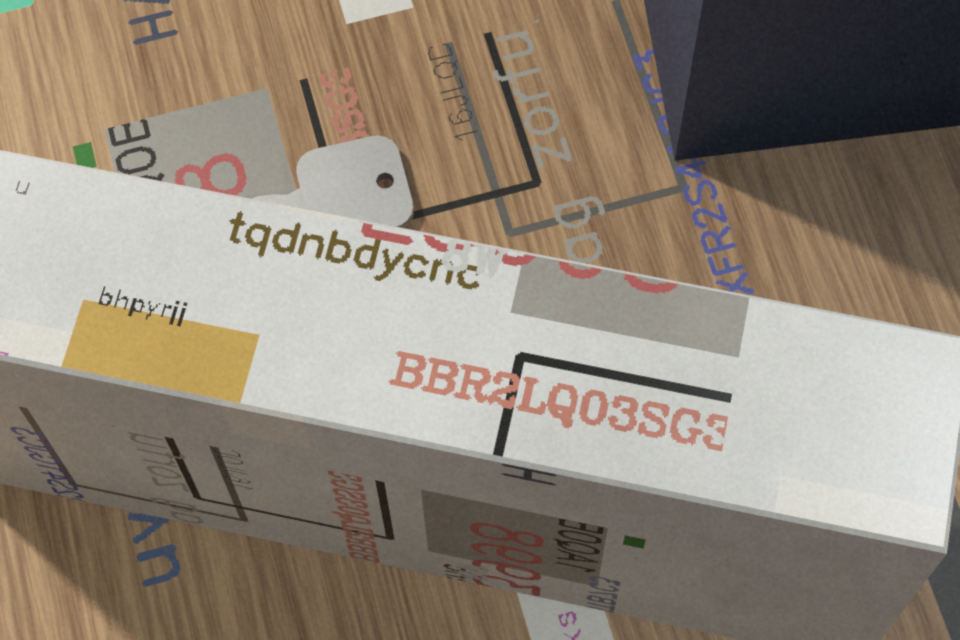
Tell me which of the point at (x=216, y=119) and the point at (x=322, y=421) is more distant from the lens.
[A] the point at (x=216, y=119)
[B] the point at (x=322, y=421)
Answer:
A
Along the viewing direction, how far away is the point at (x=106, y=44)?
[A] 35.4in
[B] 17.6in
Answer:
B
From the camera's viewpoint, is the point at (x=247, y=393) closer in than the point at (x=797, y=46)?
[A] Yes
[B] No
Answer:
A
